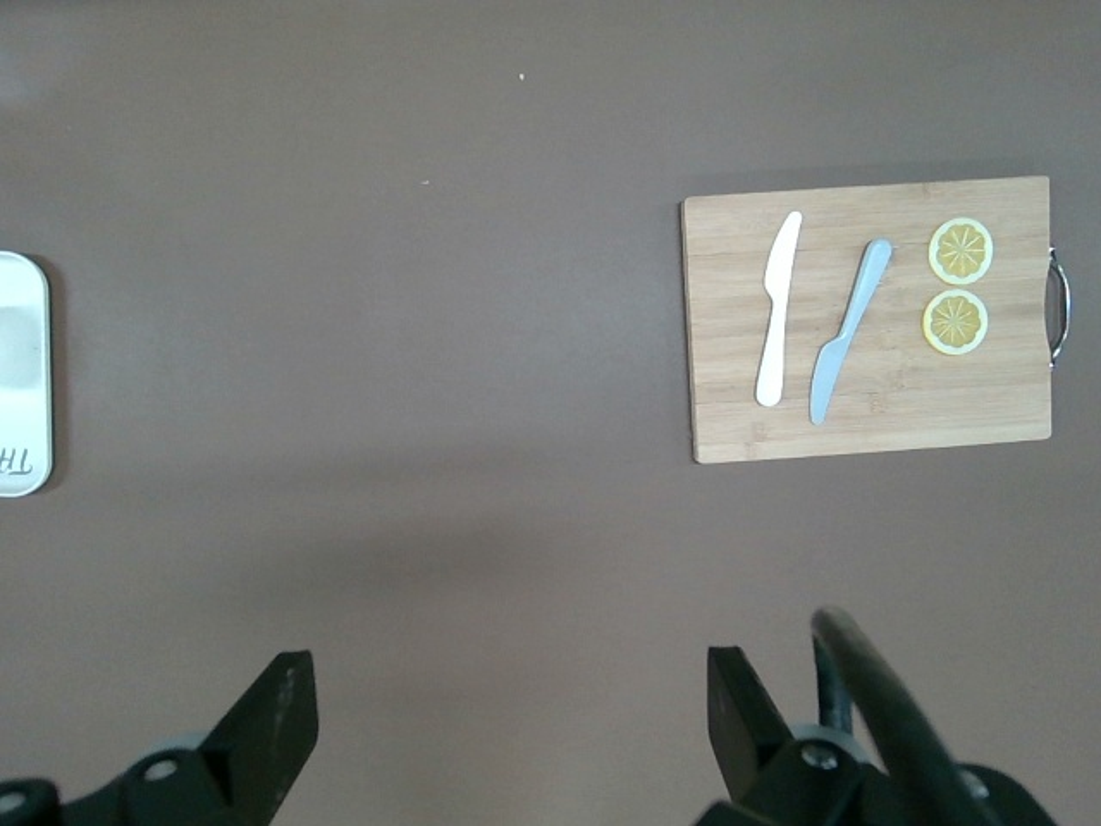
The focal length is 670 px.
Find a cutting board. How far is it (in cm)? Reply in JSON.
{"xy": [904, 396], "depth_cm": 60.3}
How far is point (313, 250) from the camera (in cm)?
59.6
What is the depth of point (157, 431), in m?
0.606
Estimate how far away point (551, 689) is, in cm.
62.8
